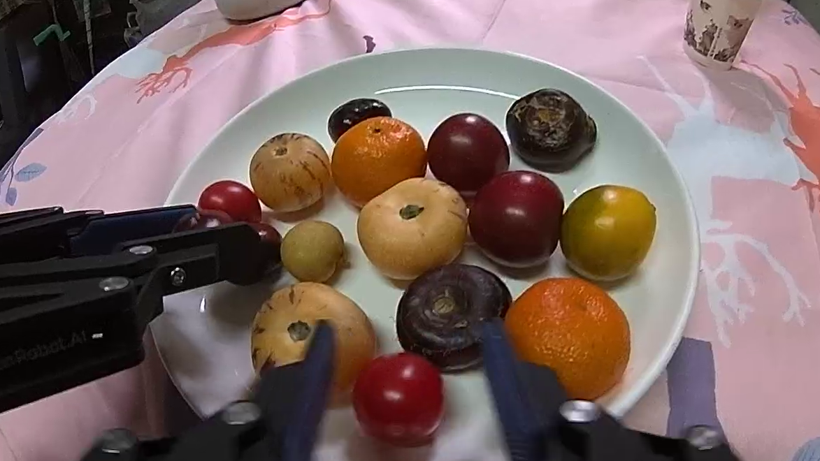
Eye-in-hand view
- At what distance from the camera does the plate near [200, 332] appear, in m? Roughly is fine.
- Its depth is about 0.17 metres.
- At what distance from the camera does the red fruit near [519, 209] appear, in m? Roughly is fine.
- Its depth is about 0.16 metres.
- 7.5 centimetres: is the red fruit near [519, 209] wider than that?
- No
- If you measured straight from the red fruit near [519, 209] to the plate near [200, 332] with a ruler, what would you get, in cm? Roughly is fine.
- Approximately 14 centimetres.
